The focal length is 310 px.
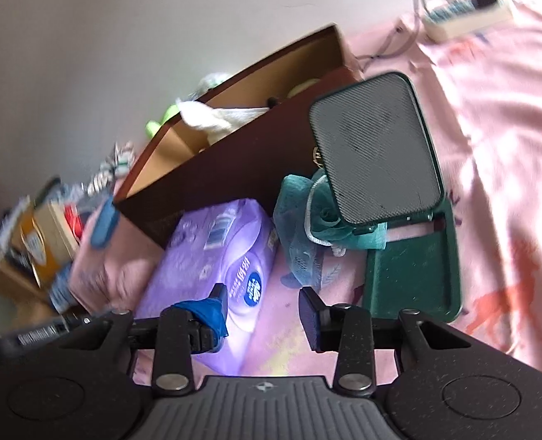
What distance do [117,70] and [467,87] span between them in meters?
0.838

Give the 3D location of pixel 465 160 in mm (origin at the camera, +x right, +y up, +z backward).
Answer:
(167, 50, -225)

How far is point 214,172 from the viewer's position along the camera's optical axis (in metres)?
0.283

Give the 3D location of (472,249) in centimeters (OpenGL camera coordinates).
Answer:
(13.9, -2.1, -18.2)

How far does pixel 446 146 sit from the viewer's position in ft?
0.819

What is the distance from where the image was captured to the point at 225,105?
46.0 cm

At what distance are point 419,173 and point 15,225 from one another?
137.4cm

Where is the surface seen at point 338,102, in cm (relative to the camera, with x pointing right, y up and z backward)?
(4.1, 7.0, -17.4)

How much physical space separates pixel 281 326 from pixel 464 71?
363 millimetres

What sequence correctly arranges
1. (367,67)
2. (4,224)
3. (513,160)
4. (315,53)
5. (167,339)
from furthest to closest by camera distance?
(4,224), (367,67), (315,53), (513,160), (167,339)

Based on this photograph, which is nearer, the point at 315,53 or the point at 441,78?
the point at 441,78

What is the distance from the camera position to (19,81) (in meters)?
0.754

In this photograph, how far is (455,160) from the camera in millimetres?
233

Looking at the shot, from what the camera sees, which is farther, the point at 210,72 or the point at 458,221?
the point at 210,72

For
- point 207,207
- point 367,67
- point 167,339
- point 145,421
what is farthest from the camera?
point 367,67

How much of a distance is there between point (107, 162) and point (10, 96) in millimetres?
539

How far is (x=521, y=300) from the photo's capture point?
0.138 m

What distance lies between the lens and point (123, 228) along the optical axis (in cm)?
60.8

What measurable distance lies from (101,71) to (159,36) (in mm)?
230

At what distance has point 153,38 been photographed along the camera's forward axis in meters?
0.651

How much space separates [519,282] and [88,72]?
102.7 cm

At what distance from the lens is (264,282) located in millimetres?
271

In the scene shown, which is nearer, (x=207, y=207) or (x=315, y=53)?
(x=207, y=207)
